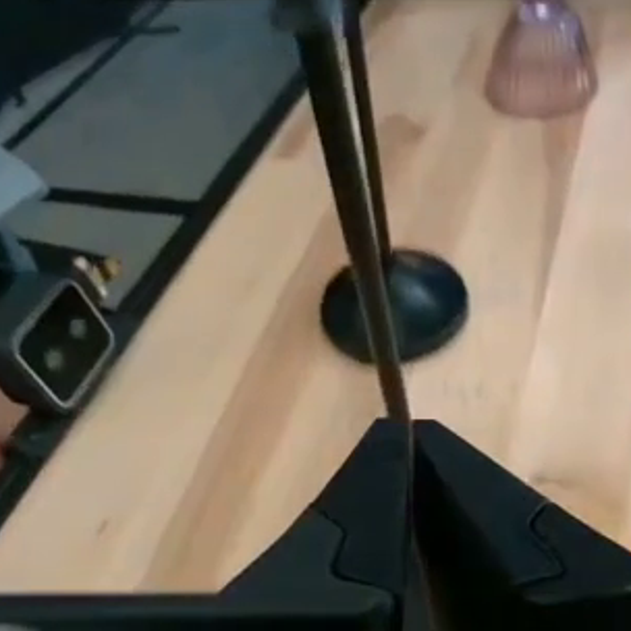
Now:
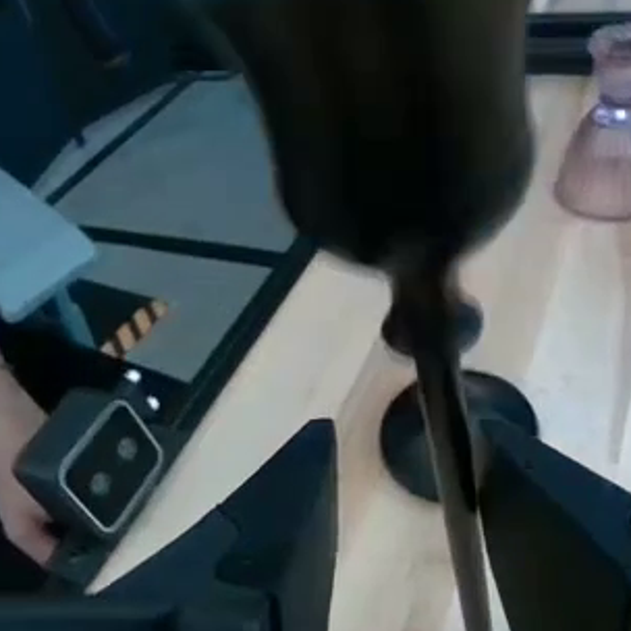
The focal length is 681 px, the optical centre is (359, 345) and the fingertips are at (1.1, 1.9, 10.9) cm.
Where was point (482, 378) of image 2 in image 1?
[416, 256]
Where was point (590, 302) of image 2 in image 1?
[517, 189]
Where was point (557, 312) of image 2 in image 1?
[486, 199]
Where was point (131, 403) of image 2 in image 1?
[80, 284]
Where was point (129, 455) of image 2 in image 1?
[81, 334]
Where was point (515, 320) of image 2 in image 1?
[448, 208]
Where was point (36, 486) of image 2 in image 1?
out of view
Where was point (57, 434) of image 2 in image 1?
[7, 311]
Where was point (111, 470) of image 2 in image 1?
[63, 347]
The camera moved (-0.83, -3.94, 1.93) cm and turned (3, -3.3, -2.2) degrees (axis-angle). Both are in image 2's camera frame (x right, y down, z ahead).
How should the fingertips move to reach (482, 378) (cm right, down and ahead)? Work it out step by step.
In image 1: (416, 256)
Lens distortion: small
Corrected for the turn = (416, 256) rotated by (-3, 3.3, 2.2) degrees = (458, 295)
Shift in y = 295 − 378 = -83 px
Pixels from centre = 295 − 345 = -50 px
Depth = (focal length × move down − pixels from centre × move ahead) / shift = (681 × (-3.94) − (-50) × 1.93) / (-83) = (-2683.14 − (-96.5)) / (-83) = -2586.64 / (-83) = 31.2 cm
Right of the camera = (x − centre x) × depth / focal length = (482 − 359) × 31.2 / 681 = 5.6 cm
Down from the camera = (y − centre y) × depth / focal length = (378 − 345) × 31.2 / 681 = 1.5 cm
Offset = (right, down, depth) − fingertips = (5.6, 1.5, 31.2) − (1.1, 1.9, 10.9) = (4.5, -0.4, 20.3) cm
Would the fingertips close on that exact spot? no
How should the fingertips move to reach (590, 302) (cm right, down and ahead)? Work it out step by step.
In image 1: (517, 189)
Lens distortion: small
Corrected for the turn = (517, 189) rotated by (-3, 3.3, 2.2) degrees = (562, 231)
Shift in y = 231 − 302 = -71 px
Pixels from centre = 231 − 345 = -114 px
Depth = (focal length × move down − pixels from centre × move ahead) / shift = (681 × (-3.94) − (-114) × 1.93) / (-71) = (-2683.14 − (-220.02)) / (-71) = -2463.12 / (-71) = 34.7 cm
Right of the camera = (x − centre x) × depth / focal length = (590 − 359) × 34.7 / 681 = 11.8 cm
Down from the camera = (y − centre y) × depth / focal length = (302 − 345) × 34.7 / 681 = -2.2 cm
Offset = (right, down, depth) − fingertips = (11.8, -2.2, 34.7) − (1.1, 1.9, 10.9) = (10.7, -4.1, 23.8) cm
Would the fingertips close on that exact spot? no
